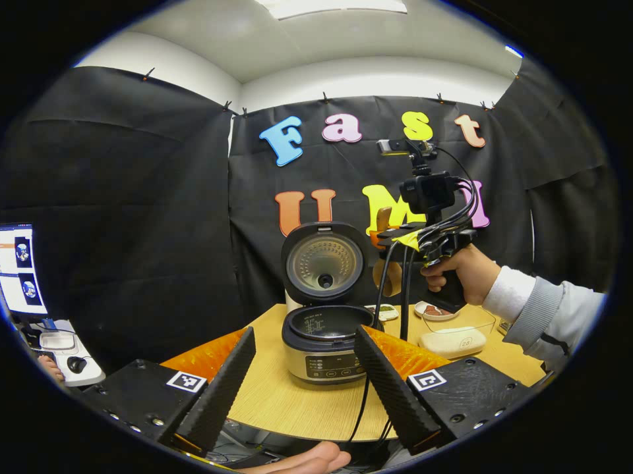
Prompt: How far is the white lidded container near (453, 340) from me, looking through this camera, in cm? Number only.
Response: 41.3

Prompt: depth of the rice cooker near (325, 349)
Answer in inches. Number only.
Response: 13.0

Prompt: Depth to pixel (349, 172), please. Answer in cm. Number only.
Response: 107.2

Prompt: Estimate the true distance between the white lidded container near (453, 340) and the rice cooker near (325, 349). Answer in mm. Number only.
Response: 376

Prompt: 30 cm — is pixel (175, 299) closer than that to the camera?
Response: no

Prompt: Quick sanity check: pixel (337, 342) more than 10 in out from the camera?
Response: yes

